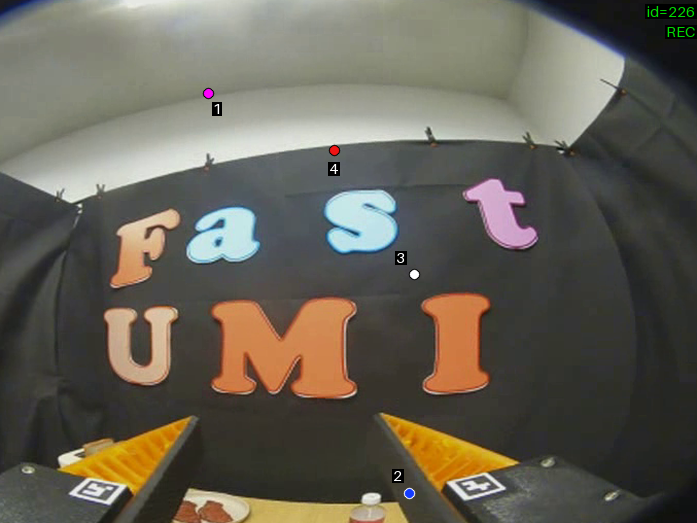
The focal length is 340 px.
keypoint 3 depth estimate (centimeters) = 77.7
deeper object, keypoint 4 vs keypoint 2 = keypoint 4
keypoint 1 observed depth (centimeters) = 159.5
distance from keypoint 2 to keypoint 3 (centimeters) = 70.4
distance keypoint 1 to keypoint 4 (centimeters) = 123.1
